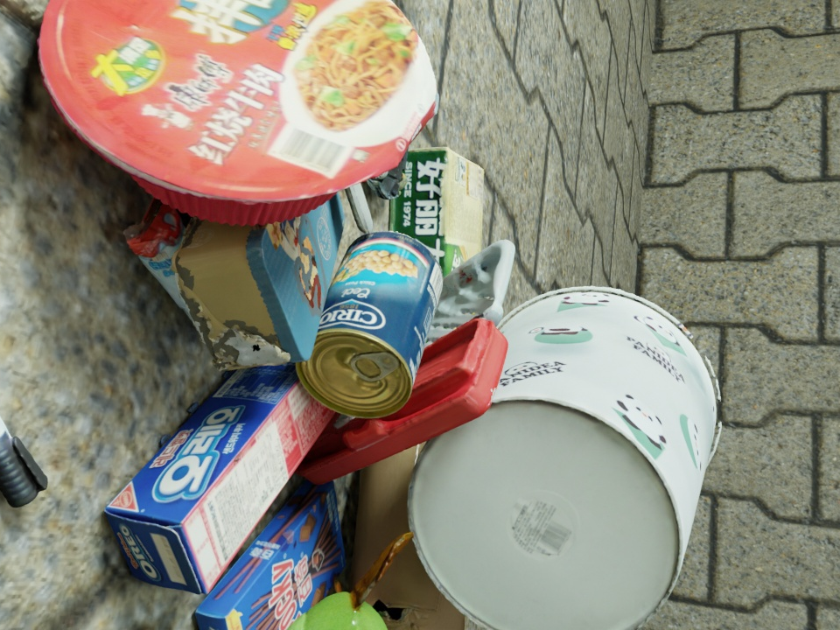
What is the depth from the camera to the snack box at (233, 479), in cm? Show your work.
Edges: (304, 388), (132, 574)
Physical size across the line of sight: about 16.2 cm
Size in the image = sqrt((304 - 132)^2 + (574 - 388)^2) = 253 px
Focal length: about 800 px
Depth = focal length * physical size / size in the image = 800 * 16.2 / 253 = 51.2 cm
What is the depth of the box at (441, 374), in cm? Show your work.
Edges: (511, 241), (320, 482)
Physical size across the line of sight: about 23.0 cm
Size in the image = sqrt((511 - 320)^2 + (482 - 241)^2) = 308 px
Depth = focal length * physical size / size in the image = 800 * 23.0 / 308 = 59.7 cm
